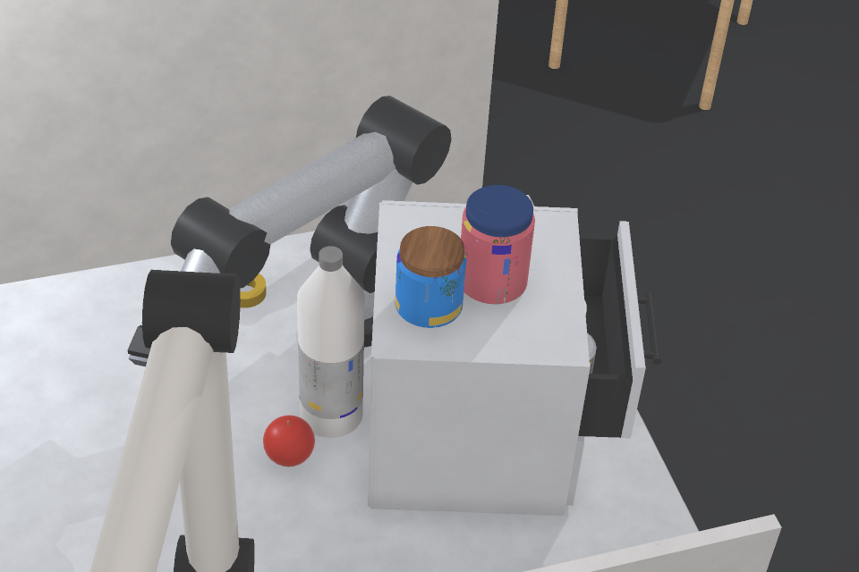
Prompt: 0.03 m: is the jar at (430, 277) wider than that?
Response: Yes.

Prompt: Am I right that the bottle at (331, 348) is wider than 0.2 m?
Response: No.

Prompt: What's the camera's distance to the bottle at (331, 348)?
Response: The bottle at (331, 348) appears at a camera distance of 2.0 m.

